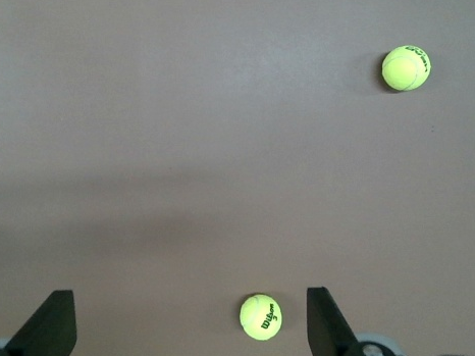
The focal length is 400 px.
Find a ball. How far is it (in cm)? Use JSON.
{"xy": [261, 319], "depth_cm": 61.3}
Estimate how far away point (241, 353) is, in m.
0.689
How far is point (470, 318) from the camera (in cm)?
67.3
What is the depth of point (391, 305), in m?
0.672
